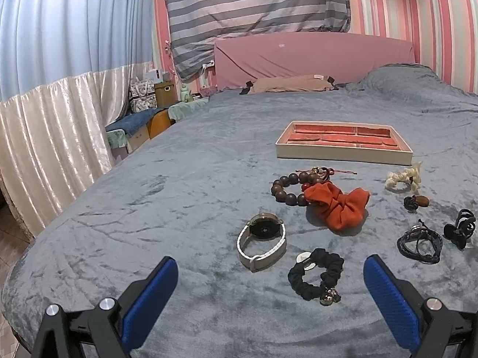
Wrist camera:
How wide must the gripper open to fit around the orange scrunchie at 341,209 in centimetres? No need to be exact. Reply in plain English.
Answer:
Maybe 8 centimeters.
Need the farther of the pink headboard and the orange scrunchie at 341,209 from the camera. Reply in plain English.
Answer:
I think the pink headboard.
